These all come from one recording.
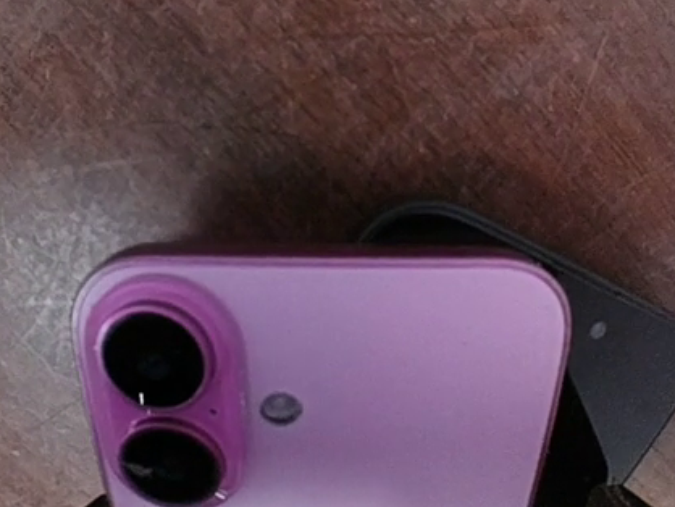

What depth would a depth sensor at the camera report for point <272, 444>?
It's roughly 2.9 inches from the lens.
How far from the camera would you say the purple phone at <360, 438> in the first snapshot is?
The purple phone at <360, 438> in the first snapshot sits about 2.9 inches away.
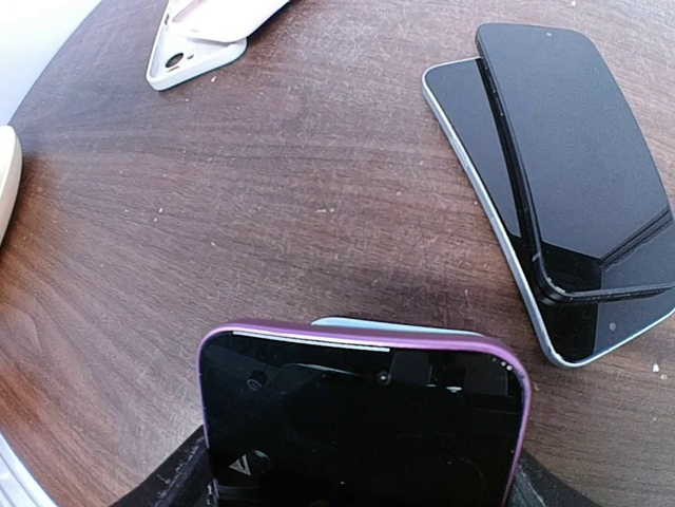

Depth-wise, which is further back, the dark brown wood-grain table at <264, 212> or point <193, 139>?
My answer is point <193, 139>.
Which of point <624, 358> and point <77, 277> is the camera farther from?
Point <77, 277> sits farther back.
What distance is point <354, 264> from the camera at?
I'd estimate 5.6 inches.
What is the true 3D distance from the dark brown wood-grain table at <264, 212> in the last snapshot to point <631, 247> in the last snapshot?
It's about 6.1 inches.
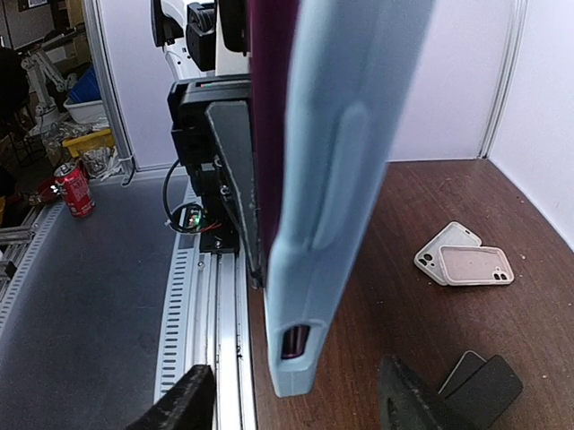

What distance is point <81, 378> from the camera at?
Approximately 12.3 inches.
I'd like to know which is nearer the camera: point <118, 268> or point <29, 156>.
Point <118, 268> is closest.
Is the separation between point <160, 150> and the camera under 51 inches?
Yes
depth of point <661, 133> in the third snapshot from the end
About 3.4 inches.
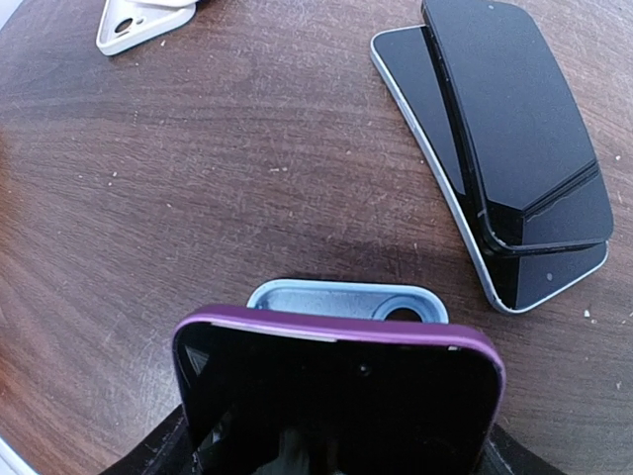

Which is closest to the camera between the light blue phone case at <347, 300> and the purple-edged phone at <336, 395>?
The purple-edged phone, by the look of it.
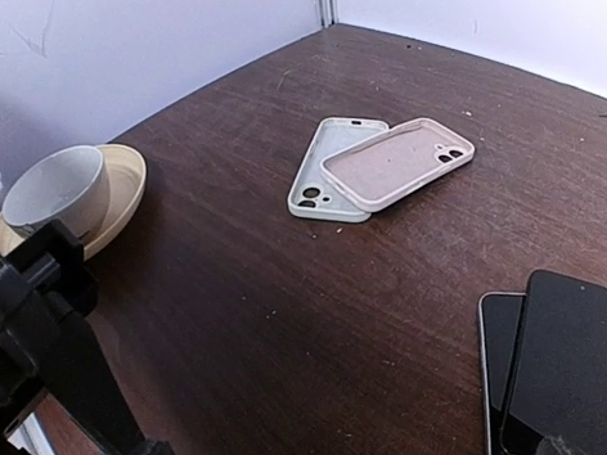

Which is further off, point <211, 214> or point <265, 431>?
Probably point <211, 214>.
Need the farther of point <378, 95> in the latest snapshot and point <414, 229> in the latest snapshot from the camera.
Probably point <378, 95> in the latest snapshot.
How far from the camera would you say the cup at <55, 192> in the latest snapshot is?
I'd estimate 15.3 inches.
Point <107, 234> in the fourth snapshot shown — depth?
5.8 inches or so.
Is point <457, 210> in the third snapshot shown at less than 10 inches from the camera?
No
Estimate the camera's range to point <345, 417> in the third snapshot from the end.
11.9 inches, roughly.
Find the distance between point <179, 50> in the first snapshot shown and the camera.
Around 3.3 inches.
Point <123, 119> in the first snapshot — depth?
3.5 inches or so.
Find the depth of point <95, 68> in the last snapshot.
21.3 inches.
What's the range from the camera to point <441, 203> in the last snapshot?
Close to 14.7 inches.
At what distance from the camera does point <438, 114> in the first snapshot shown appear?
3.4 inches from the camera.
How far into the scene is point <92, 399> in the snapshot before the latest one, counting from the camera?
Approximately 5.0 inches.
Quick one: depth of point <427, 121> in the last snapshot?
Depth: 17.5 inches.
